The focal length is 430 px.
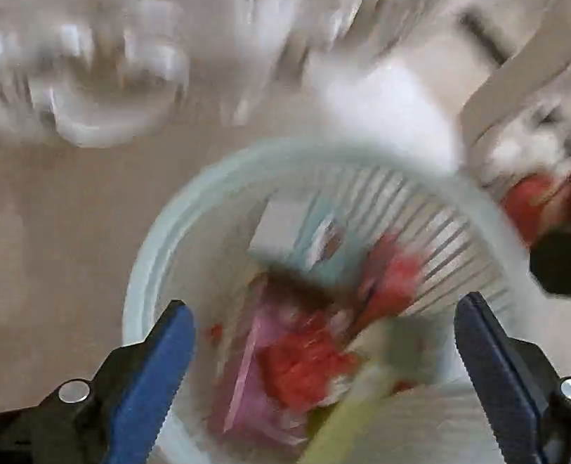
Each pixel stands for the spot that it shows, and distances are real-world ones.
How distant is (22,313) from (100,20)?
1.348 feet

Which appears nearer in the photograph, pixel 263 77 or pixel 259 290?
pixel 263 77

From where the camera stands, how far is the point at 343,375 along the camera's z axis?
287 mm

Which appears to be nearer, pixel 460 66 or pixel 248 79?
pixel 248 79

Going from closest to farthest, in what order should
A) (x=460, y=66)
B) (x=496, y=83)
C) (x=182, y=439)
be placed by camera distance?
(x=182, y=439)
(x=496, y=83)
(x=460, y=66)

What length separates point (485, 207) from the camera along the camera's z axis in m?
0.277

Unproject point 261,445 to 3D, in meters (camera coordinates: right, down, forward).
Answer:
(-0.018, 0.145, 0.268)

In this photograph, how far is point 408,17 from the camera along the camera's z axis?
8.76 inches

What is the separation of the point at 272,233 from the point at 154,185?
27.6 cm

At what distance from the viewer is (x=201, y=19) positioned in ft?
0.539

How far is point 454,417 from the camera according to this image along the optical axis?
27.0cm

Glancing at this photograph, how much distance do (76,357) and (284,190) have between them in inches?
12.11

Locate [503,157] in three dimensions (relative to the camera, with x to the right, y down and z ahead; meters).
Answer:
(0.285, -0.096, 0.510)

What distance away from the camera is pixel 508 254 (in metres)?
0.265

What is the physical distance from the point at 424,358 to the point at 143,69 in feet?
0.771

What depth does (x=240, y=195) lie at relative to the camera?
29.4 cm

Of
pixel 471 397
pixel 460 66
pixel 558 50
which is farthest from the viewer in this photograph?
pixel 460 66

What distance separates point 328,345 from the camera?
0.955 feet

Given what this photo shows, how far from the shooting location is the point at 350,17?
0.664ft

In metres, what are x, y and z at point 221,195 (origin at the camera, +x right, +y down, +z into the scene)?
(-0.041, -0.023, 0.276)

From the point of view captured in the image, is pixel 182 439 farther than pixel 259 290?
No

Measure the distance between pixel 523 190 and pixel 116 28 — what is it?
0.498m

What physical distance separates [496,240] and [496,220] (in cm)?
1.4
